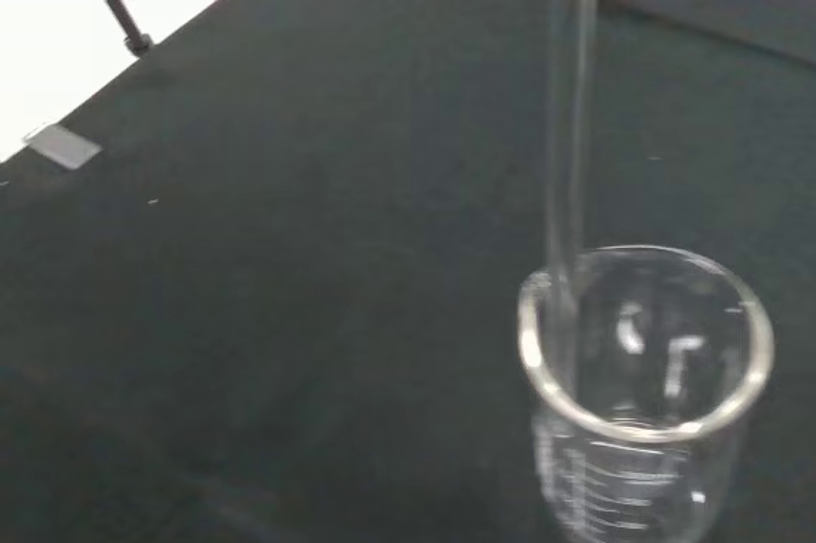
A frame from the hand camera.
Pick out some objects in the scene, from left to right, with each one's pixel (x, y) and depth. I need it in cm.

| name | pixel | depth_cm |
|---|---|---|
| gray tape piece | [58, 143] | 48.7 |
| glass stirring rod | [572, 23] | 51.1 |

